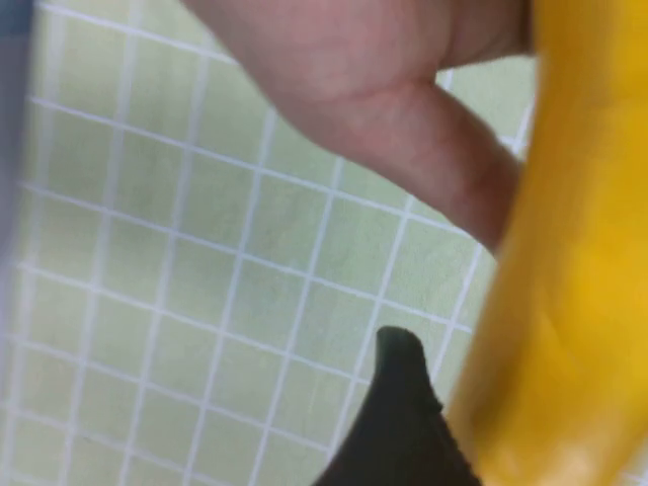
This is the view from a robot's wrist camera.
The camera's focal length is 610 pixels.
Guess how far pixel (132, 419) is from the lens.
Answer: 0.382 metres
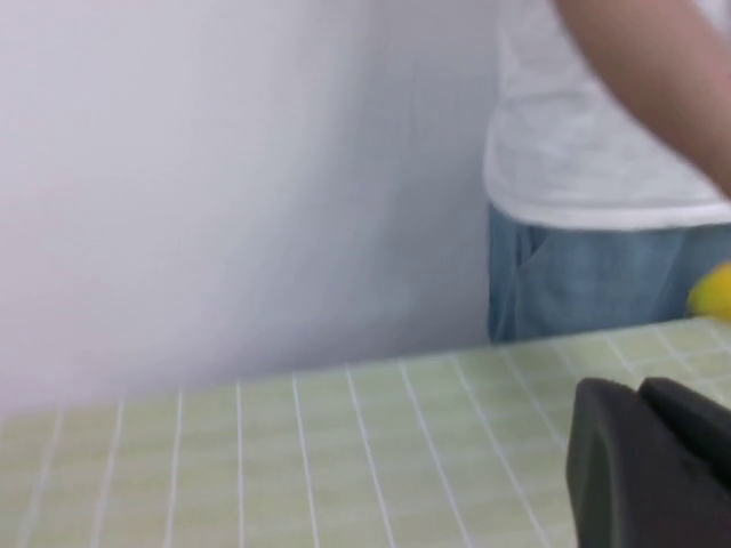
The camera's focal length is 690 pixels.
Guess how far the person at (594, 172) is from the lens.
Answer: 0.636 metres
